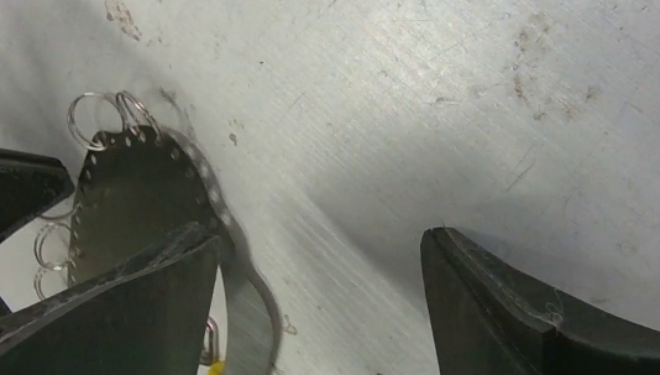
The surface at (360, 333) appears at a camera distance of 180 mm.
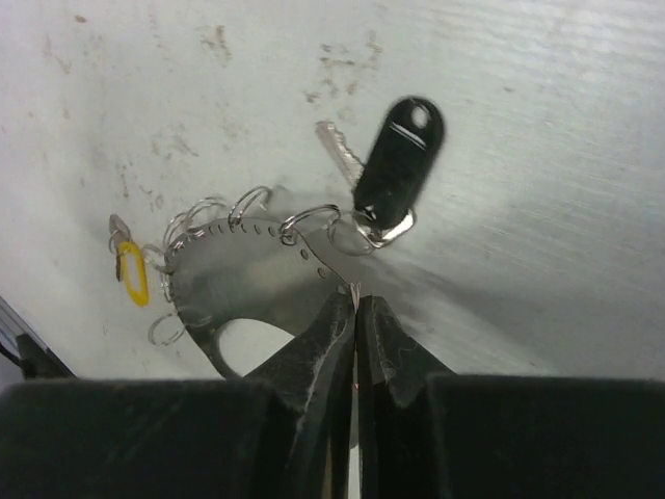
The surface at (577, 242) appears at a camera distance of 125 mm.
